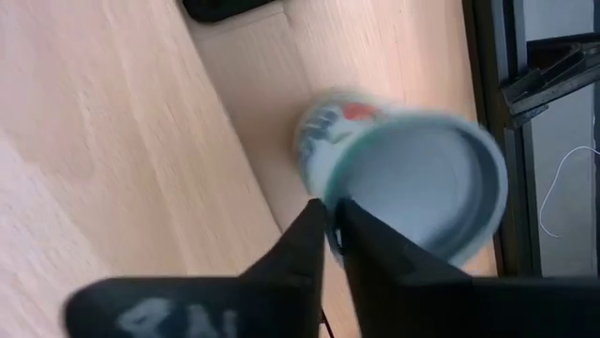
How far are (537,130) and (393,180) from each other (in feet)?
0.443

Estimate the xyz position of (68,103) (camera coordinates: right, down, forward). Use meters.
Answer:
(-0.083, -0.024, 0.109)

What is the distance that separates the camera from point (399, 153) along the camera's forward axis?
0.352ft

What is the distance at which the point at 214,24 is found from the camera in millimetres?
143

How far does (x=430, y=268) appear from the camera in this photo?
62 mm

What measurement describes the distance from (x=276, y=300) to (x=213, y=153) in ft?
0.331

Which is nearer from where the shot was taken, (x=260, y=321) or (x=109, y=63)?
(x=260, y=321)

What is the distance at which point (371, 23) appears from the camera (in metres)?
0.159

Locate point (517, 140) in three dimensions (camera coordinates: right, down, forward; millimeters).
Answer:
(131, -17, 181)

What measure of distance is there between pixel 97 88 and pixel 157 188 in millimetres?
44

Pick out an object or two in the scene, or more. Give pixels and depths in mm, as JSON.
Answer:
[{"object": "can", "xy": [403, 189], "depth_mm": 111}]

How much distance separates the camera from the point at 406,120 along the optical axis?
0.345 feet

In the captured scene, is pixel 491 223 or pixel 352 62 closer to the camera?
pixel 491 223

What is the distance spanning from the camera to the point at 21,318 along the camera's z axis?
0.420 ft

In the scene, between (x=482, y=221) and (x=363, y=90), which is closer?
(x=482, y=221)

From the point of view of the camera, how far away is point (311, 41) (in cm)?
15.5

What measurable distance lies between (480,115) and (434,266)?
0.158 metres

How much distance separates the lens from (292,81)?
159 mm
